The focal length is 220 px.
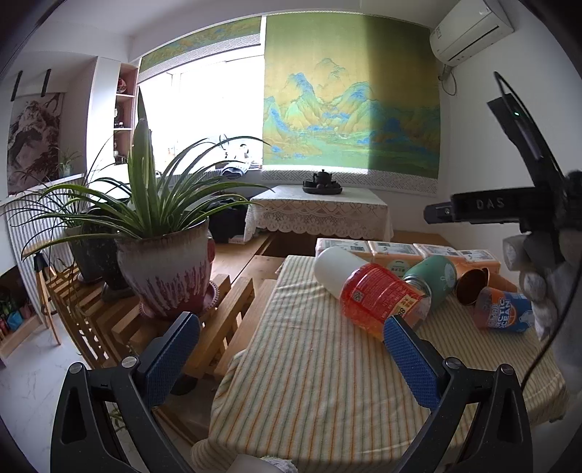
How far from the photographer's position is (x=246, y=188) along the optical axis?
1785 millimetres

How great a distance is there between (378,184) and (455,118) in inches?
35.72

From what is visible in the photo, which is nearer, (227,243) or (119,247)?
(119,247)

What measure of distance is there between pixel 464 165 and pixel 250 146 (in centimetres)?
217.0

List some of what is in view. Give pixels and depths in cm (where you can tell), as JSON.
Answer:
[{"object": "green bottle", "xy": [434, 278], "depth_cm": 27.7}, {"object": "white cup", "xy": [336, 263], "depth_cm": 33.7}, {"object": "potted plant", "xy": [163, 265], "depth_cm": 25.0}, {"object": "red-labelled clear cup", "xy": [382, 299]}, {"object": "copper cup", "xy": [471, 287], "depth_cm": 30.5}, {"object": "striped cloth table", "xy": [320, 392], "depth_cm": 19.6}]

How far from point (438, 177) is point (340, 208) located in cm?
113.3

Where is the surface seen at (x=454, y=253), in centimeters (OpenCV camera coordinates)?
(36.3, 1.2, 40.6)

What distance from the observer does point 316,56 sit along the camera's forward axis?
1288 millimetres

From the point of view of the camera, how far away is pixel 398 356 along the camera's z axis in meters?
0.089

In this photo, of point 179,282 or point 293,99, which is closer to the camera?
point 179,282

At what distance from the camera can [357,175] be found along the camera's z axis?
1642 mm

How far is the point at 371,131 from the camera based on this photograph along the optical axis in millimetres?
1483

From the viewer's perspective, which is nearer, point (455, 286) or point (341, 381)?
point (341, 381)

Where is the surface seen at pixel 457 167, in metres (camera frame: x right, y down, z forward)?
(1.277, -0.627, 1.311)

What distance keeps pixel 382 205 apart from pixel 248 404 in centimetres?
104.3

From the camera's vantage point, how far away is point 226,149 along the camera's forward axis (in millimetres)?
2397

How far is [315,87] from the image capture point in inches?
55.48

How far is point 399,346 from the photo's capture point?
0.293 ft
